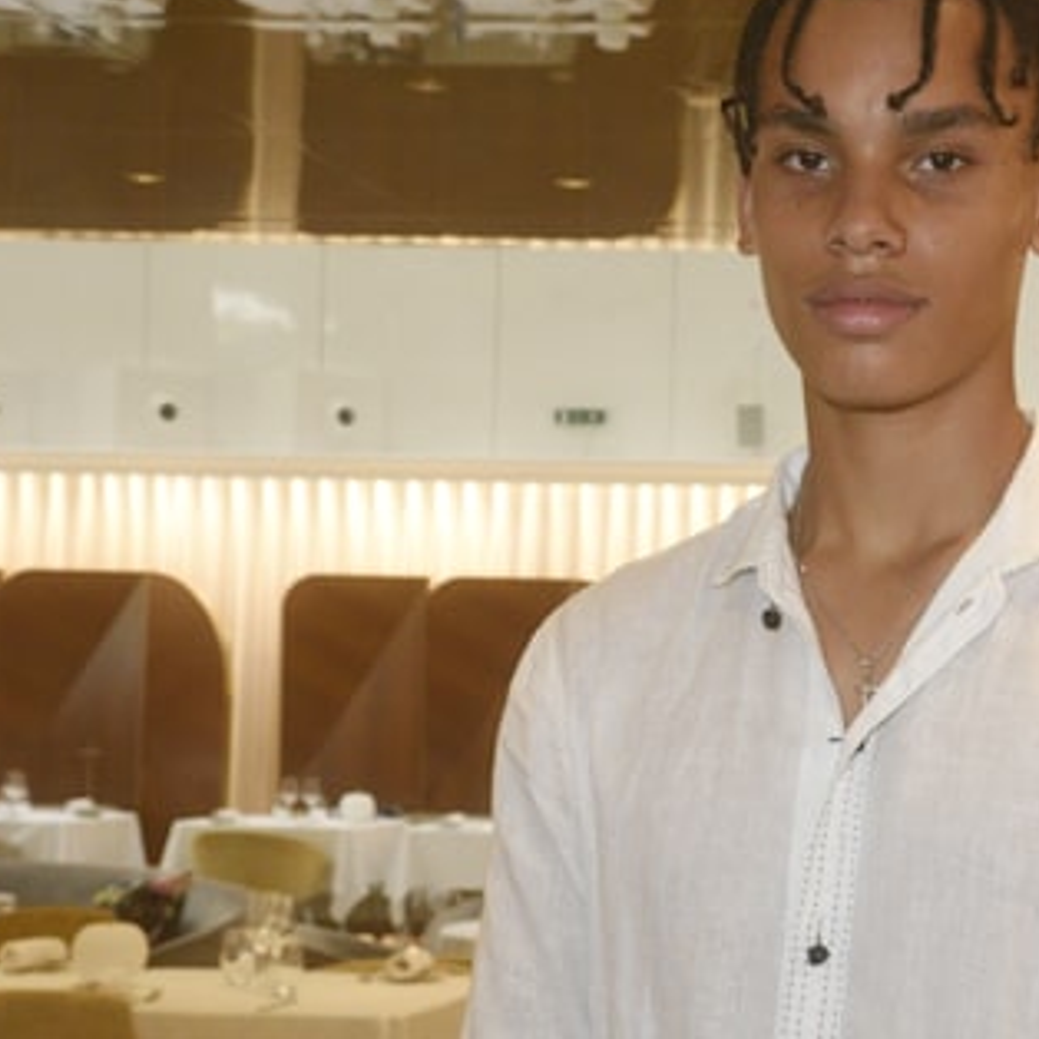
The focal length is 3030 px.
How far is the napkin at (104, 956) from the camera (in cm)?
753.1
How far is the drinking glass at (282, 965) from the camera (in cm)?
753.9
